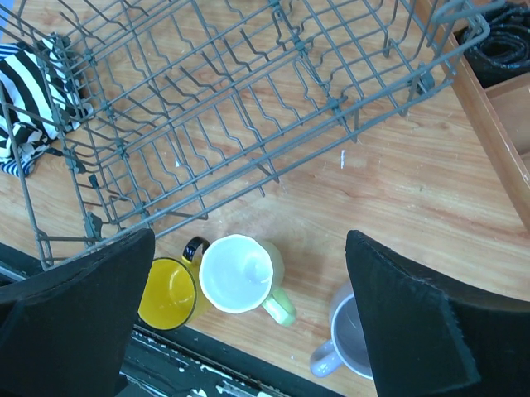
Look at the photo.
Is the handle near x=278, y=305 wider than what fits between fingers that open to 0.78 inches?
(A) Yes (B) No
A
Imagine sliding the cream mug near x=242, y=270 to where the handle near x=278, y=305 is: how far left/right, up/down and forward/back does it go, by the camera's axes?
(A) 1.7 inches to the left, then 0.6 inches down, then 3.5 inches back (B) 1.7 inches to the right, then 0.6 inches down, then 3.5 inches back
B
